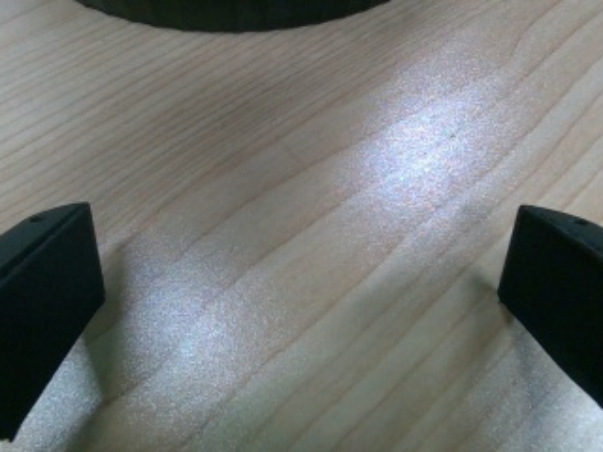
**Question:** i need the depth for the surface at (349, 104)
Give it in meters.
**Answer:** approx. 0.119 m

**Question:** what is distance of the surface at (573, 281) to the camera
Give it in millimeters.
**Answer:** approx. 73 mm

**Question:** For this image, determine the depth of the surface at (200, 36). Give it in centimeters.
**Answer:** approx. 12.6 cm

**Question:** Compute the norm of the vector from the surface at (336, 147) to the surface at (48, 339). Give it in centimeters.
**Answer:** approx. 8.1 cm

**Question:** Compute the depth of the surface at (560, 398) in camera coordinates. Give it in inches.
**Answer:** approx. 3.6 in

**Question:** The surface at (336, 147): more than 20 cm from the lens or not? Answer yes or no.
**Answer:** no

